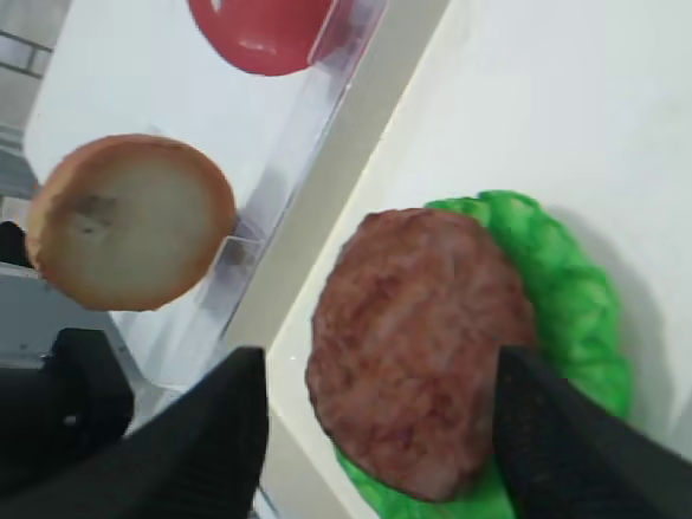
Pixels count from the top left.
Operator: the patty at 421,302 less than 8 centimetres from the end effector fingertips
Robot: yes
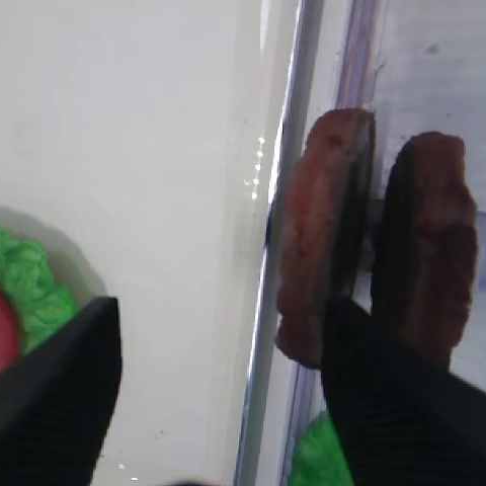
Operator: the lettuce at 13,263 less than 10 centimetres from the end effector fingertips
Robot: no
